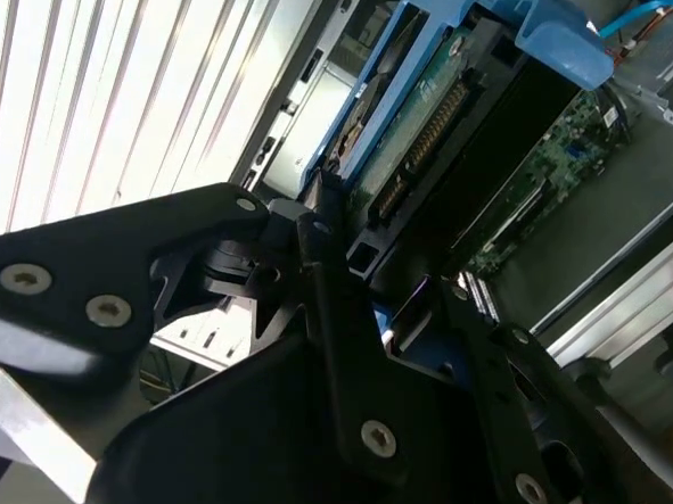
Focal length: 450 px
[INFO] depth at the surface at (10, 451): 76 mm
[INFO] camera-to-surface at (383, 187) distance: 132 mm
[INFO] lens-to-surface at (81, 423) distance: 61 mm
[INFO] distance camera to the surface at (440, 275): 132 mm
